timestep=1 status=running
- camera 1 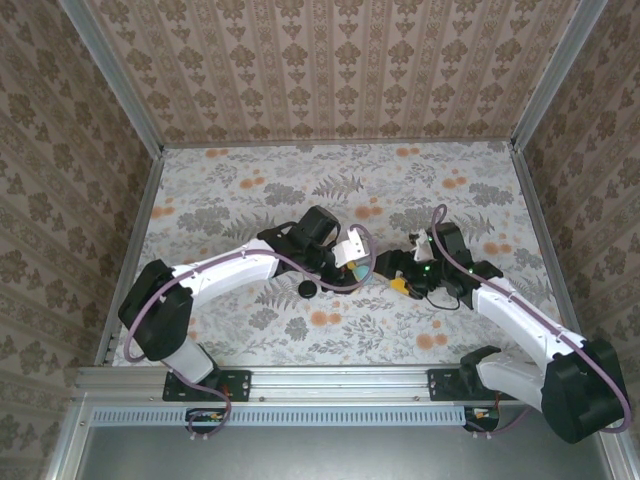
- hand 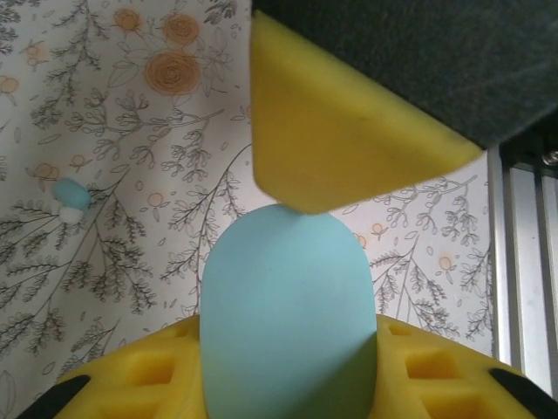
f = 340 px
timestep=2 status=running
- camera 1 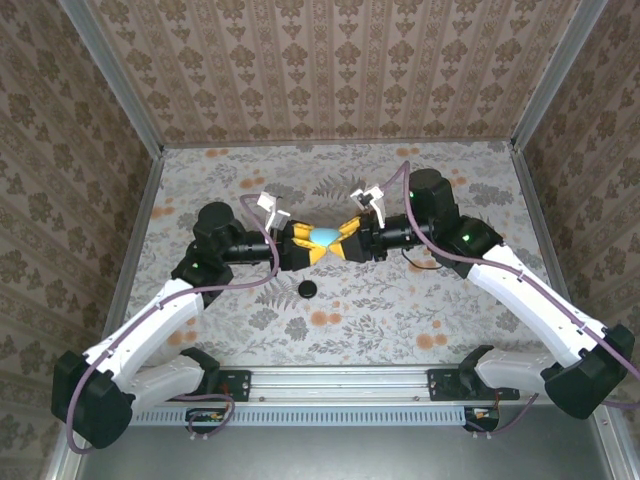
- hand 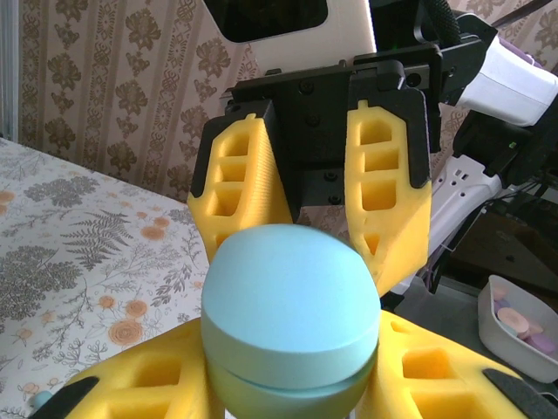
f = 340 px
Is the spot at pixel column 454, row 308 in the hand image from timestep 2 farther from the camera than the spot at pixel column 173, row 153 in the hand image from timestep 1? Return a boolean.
true
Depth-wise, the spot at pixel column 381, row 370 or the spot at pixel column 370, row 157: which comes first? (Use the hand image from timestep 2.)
the spot at pixel column 381, row 370
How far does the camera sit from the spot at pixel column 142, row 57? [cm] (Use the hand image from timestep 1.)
24.5 centimeters
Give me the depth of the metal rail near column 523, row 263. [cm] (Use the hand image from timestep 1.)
25.1 centimeters
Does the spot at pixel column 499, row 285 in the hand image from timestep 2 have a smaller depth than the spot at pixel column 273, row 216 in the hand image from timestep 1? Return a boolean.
false
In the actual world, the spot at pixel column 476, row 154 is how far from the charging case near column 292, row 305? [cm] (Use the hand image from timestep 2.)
44.0 centimeters
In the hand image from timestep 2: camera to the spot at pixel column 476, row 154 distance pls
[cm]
42.2 centimeters
